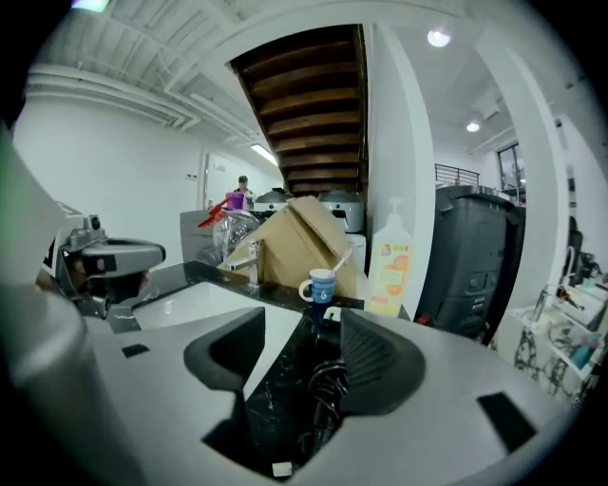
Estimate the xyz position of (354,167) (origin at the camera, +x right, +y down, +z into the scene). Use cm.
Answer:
(75.0, -110.6, 197.5)

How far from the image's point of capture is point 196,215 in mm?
812

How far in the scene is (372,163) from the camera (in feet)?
5.471

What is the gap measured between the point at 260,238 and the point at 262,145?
2.961 metres

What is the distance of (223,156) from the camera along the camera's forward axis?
239.5 centimetres

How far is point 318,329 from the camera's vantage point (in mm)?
292

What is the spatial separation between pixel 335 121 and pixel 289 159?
917 millimetres

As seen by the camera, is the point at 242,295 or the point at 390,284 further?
the point at 242,295

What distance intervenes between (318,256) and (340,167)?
2.052 m

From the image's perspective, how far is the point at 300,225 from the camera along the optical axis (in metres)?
0.424

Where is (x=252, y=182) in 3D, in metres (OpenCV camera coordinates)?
(-1.322, -1.444, 3.323)

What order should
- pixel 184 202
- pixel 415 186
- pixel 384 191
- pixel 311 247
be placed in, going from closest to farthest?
1. pixel 311 247
2. pixel 415 186
3. pixel 384 191
4. pixel 184 202

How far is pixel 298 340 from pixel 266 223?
35.7 cm

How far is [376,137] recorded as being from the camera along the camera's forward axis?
4.327 ft

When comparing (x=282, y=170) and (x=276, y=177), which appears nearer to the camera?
(x=282, y=170)

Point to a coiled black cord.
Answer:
(328,388)

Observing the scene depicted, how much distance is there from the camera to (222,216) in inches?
22.48

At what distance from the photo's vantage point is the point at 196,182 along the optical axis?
78.76 inches
